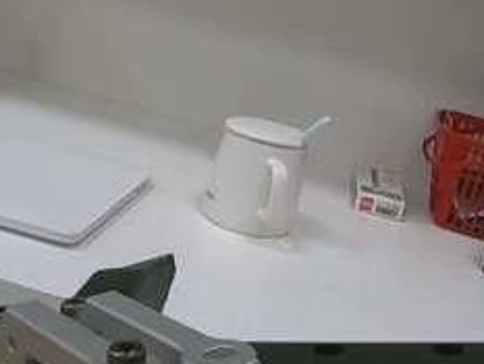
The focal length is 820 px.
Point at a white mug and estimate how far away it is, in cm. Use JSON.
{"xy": [252, 192], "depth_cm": 75.8}
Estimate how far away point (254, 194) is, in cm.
75.8
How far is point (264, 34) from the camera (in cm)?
110.2
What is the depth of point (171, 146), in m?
0.988
